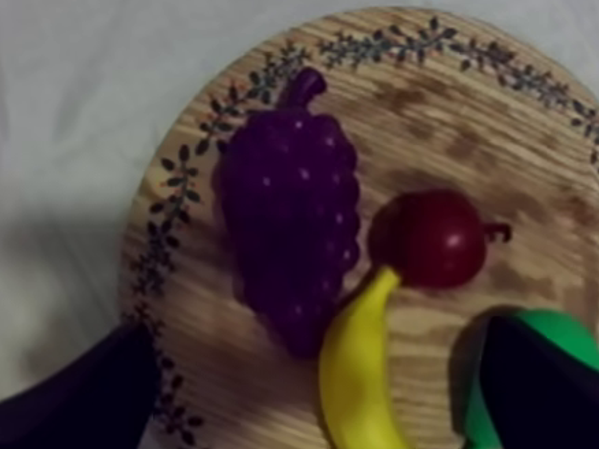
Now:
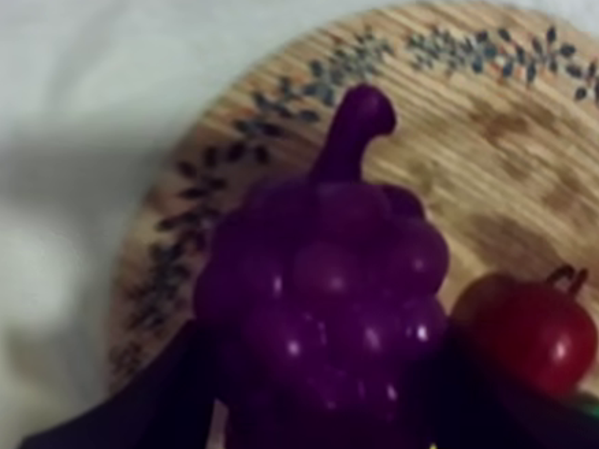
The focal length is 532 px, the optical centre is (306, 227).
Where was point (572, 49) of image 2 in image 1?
[453, 32]
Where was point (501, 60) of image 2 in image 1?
[395, 50]
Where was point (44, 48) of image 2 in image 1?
[49, 90]
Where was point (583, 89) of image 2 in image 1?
[467, 61]
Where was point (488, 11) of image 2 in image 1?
[381, 15]
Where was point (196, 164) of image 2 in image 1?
[174, 160]
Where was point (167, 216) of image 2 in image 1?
[158, 200]
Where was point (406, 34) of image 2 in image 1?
[319, 42]
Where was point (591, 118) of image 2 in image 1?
[477, 82]
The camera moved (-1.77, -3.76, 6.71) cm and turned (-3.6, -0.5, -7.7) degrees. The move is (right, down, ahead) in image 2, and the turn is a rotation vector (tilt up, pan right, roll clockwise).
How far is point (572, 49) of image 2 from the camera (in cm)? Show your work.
In image 1: (453, 32)
Lens distortion: too large to triangulate
Depth by eye ≈ 21.1 cm
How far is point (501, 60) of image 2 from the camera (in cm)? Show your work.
In image 1: (395, 50)
Lens distortion: too large to triangulate
Depth by eye ≈ 21.2 cm
